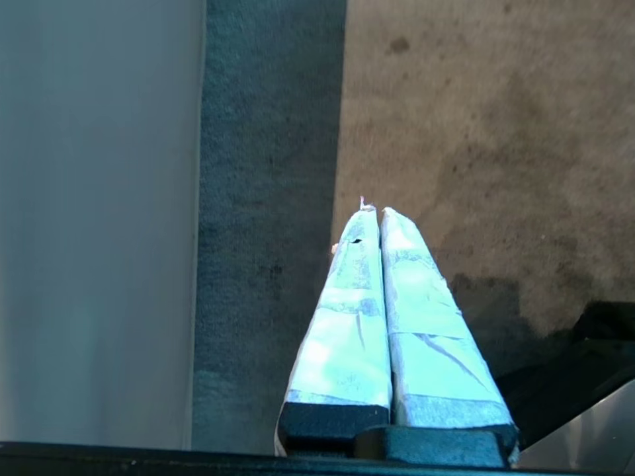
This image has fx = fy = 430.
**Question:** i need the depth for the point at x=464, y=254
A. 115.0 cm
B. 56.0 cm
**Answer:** B

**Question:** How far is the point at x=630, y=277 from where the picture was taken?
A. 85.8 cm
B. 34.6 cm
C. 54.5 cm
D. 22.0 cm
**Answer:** C

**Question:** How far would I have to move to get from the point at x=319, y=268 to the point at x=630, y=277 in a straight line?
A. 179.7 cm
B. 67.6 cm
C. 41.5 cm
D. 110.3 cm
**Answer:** C

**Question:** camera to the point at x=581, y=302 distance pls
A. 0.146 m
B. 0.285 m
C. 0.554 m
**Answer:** C

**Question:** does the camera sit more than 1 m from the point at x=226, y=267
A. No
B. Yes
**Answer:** A

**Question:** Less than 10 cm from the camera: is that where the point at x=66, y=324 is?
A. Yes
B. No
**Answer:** B

